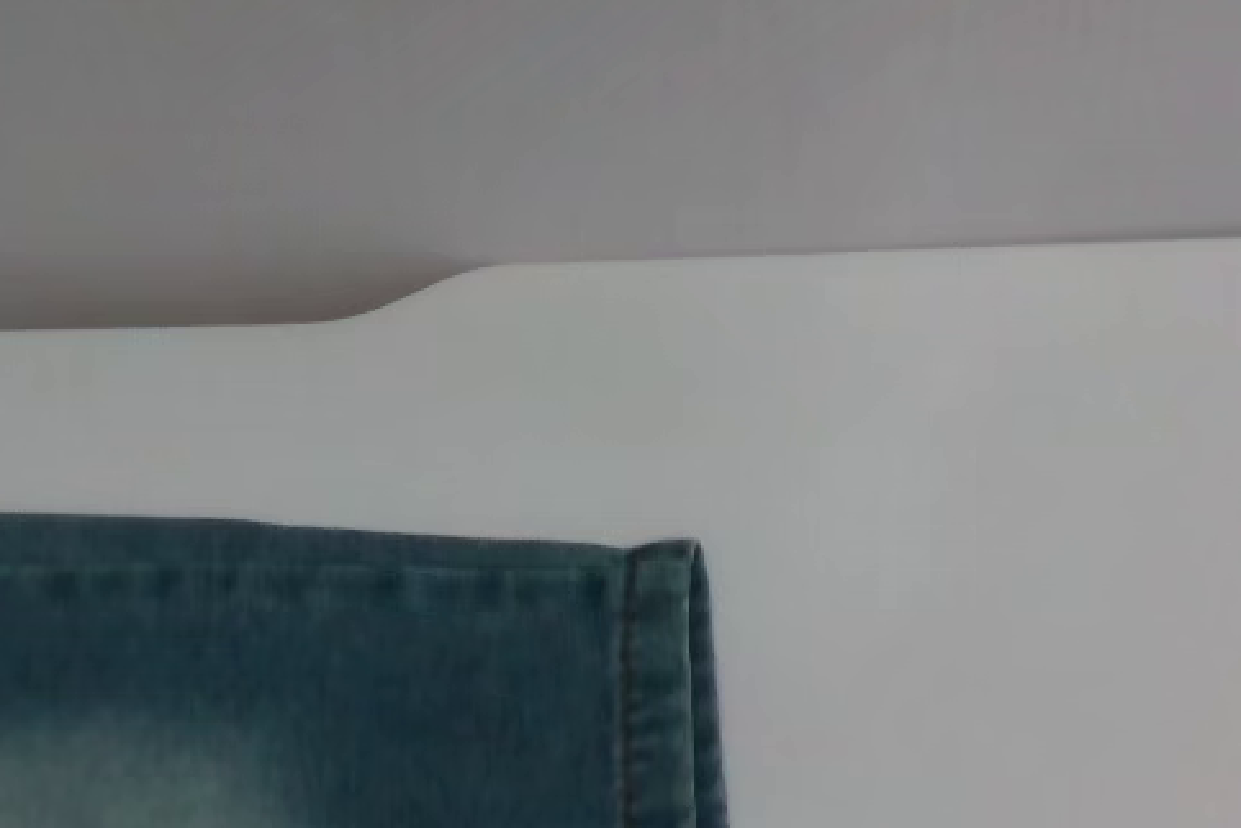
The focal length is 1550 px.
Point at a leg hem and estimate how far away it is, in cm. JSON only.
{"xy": [661, 790], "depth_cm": 36.4}
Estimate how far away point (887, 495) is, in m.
0.421
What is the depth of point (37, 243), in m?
0.515
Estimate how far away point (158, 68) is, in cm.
45.3
